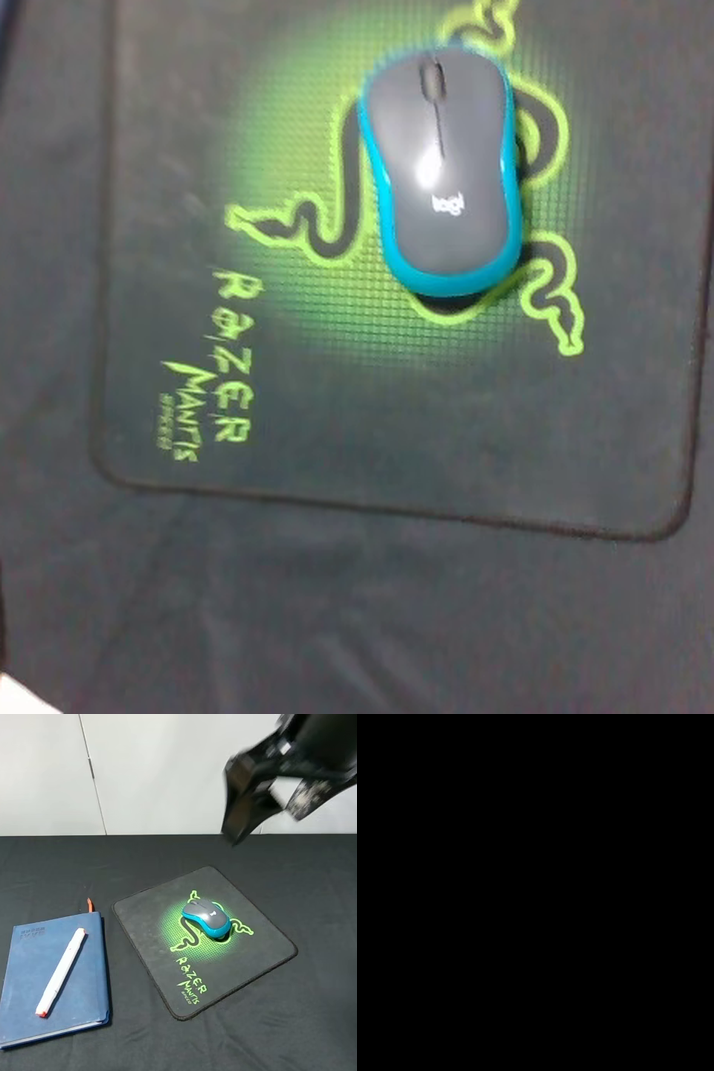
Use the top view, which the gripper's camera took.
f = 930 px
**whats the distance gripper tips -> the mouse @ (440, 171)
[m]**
0.254 m.

